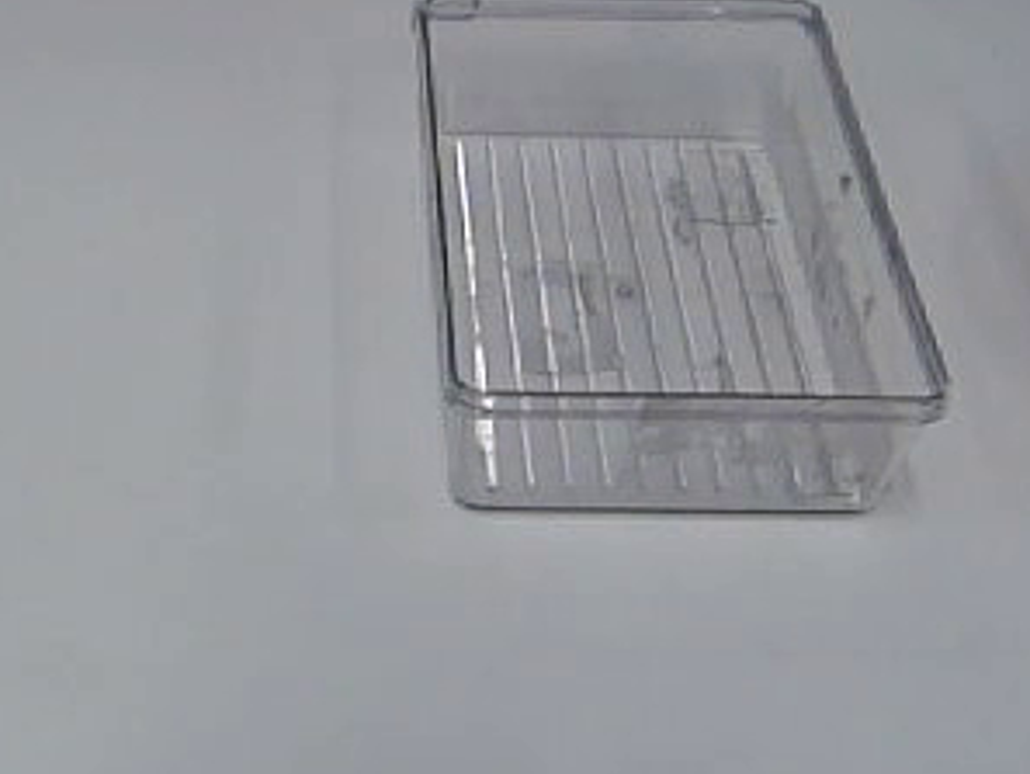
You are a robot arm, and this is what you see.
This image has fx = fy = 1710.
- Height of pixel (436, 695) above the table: 0.0 cm
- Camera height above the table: 35.7 cm
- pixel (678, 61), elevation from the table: 2.8 cm
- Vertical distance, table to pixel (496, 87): 1.5 cm
